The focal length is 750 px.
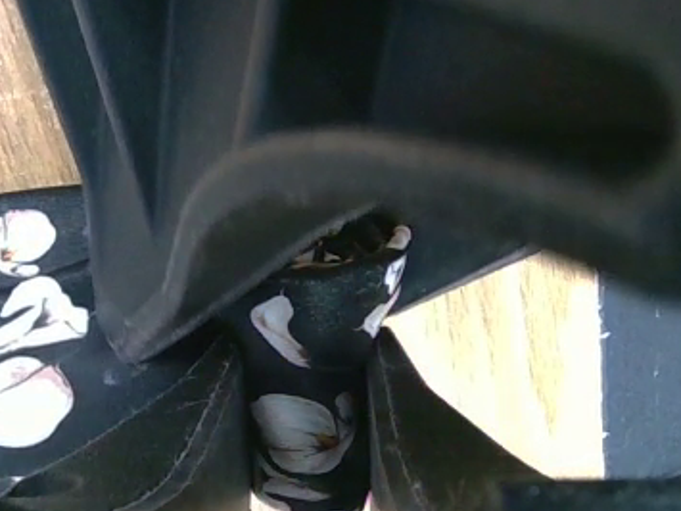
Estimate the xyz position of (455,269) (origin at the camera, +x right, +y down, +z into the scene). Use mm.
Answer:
(21, 3, 138)

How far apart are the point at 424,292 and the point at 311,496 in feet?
0.143

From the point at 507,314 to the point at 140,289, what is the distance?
4.06 inches

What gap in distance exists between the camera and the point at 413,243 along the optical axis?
13.8 centimetres

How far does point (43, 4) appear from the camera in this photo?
0.100 m

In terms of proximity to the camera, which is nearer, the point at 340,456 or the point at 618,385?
the point at 340,456

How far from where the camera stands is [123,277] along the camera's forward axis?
0.112 m

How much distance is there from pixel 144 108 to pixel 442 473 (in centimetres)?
5.5

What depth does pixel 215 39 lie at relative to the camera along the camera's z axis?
7.8 centimetres

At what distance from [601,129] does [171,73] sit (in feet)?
0.194

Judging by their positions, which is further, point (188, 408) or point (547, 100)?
point (188, 408)

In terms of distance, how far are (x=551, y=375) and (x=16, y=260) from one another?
13.1cm

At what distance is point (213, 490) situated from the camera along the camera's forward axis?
94 millimetres

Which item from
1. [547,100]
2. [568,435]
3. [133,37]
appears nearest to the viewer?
[547,100]

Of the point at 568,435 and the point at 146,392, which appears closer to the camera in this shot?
the point at 146,392

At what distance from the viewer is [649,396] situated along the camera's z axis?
0.210 metres

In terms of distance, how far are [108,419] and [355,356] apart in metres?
0.047

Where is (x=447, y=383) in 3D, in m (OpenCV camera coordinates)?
(0.026, 0.031, 0.181)

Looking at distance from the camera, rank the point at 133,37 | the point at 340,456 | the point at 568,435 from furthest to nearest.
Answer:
1. the point at 568,435
2. the point at 340,456
3. the point at 133,37

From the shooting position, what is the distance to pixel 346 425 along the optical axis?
119 mm

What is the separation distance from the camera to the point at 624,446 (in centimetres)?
21.1

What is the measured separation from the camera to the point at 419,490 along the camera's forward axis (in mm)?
71

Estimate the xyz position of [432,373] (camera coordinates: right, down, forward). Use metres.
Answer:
(0.022, 0.028, 0.179)
